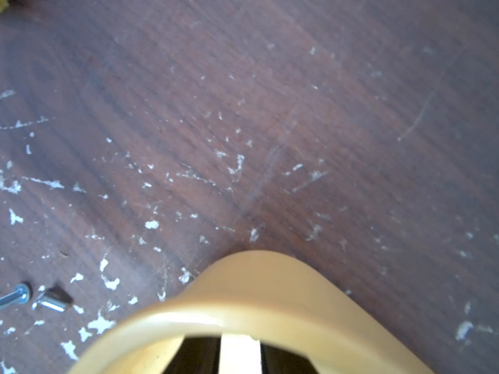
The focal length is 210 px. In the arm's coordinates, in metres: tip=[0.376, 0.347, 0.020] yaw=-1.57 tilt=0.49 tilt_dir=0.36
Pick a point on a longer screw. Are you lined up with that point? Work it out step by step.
Longer screw: at (9, 299)
Where the gripper would land: (241, 291)
Offset right in the picture ≈ -0.139 m
Offset up in the picture ≈ -0.015 m
Picture right, in the arm's axes = (cos(yaw), sin(yaw)) = (cos(-1.57), sin(-1.57)) = (0.001, -1.000)
Picture up, in the arm's axes = (-sin(yaw), cos(yaw)) = (1.000, 0.001)
Move = offset right × picture right + offset up × picture up = -0.139 × (0.001, -1.000) + (-0.015) × (1.000, 0.001) = (-0.015, 0.139) m
Target = tip + move = (0.376, 0.347) + (-0.015, 0.139) = (0.361, 0.486) m
Length of the move = √((-0.015)² + 0.139²) = 0.140 m
Lined up (within 0.02 m)? 0.140 ≥ 0.02, so no
